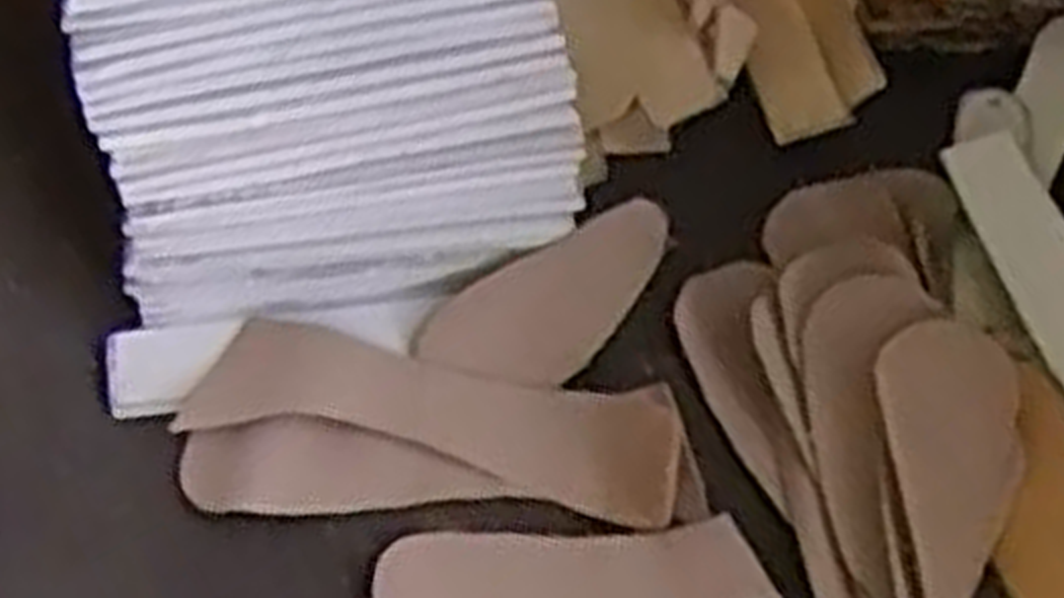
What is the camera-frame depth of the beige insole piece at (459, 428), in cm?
37.3
